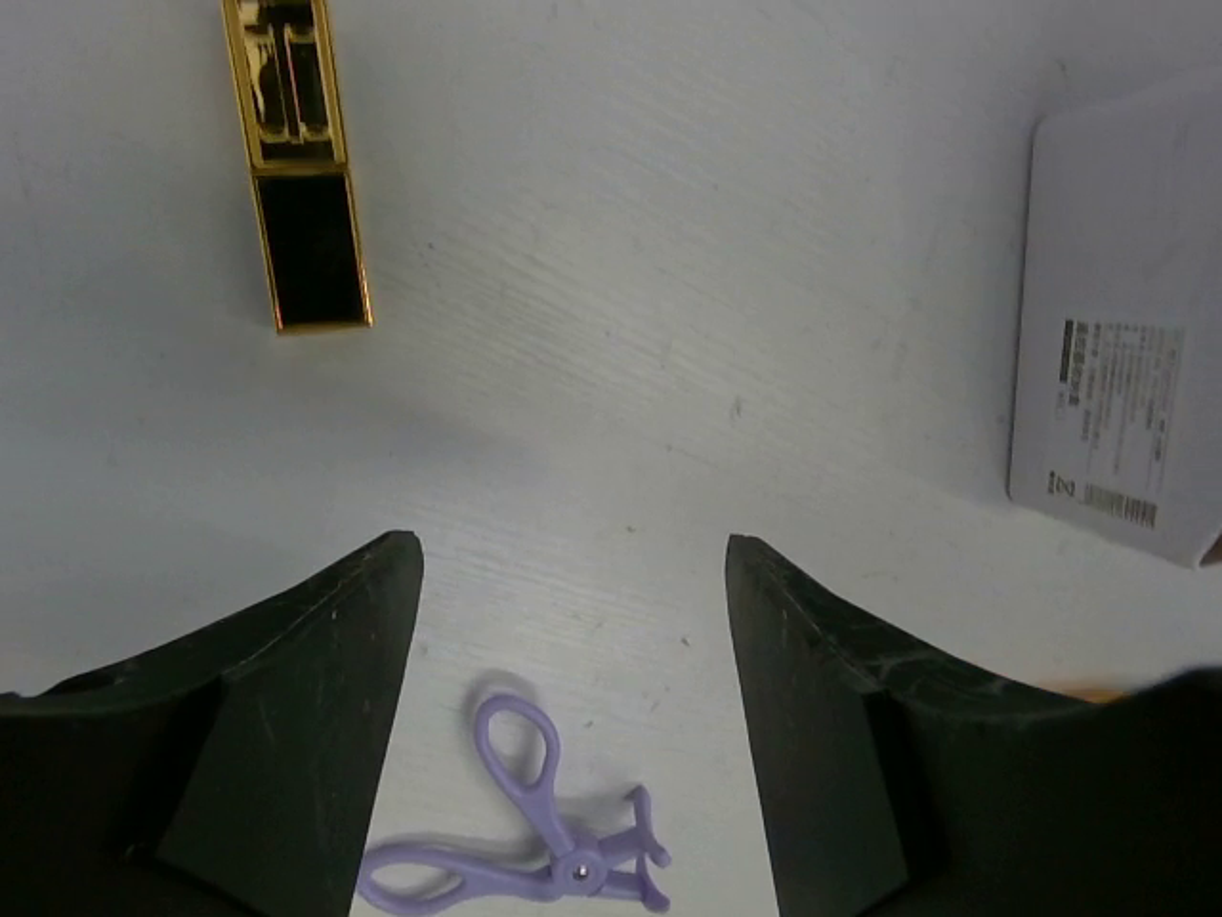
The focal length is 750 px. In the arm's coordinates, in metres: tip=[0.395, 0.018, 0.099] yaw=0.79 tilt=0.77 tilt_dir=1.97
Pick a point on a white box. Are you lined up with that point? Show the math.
White box: at (1117, 430)
Where the gripper would land if lowered vertically: (486, 475)
Offset right in the image ~ 0.195 m
Offset up in the image ~ 0.013 m
Image right, in the arm's axes = (cos(yaw), sin(yaw)) = (cos(0.79), sin(0.79)) = (0.704, 0.710)
Image up, in the arm's axes = (-sin(yaw), cos(yaw)) = (-0.710, 0.704)
Move = offset right * image right + offset up * image up = 0.195 * (0.704, 0.710) + 0.013 * (-0.710, 0.704) = (0.128, 0.148) m
Target = tip + move = (0.395, 0.018) + (0.128, 0.148) = (0.523, 0.166) m
Length of the move = sqrt(0.128**2 + 0.148**2) = 0.196 m
Lined up (within 0.02 m)? 0.196 >= 0.02, so no
